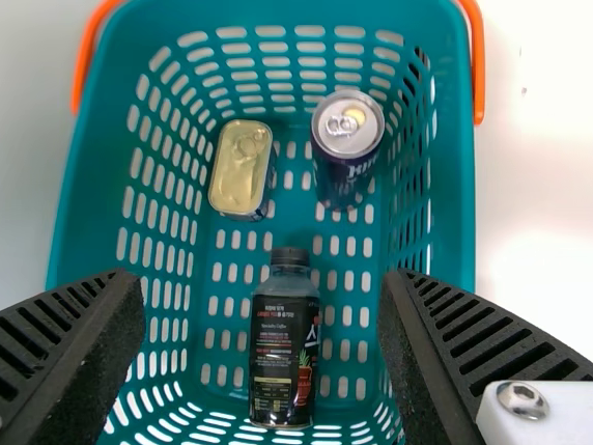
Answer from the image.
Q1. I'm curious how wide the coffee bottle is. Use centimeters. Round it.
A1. 6

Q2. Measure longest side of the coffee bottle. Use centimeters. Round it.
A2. 16

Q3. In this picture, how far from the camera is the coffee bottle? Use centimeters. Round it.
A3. 36

